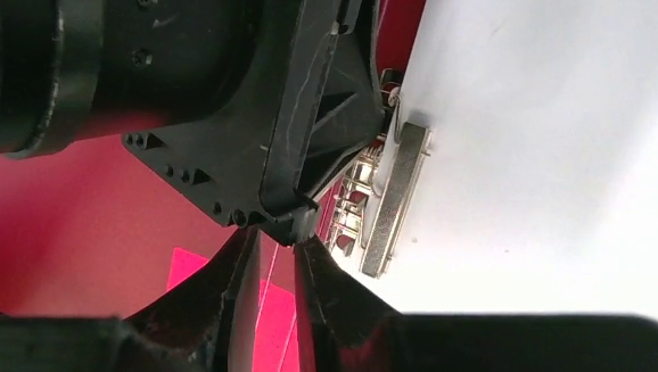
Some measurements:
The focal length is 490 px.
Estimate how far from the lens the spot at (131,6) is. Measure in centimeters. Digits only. 7.3
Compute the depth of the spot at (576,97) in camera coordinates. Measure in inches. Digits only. 6.9
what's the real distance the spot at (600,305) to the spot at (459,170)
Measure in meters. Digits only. 0.071
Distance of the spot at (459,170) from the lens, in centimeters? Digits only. 19.6
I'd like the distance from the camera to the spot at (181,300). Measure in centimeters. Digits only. 8.6
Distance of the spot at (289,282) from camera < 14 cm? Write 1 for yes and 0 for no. 0
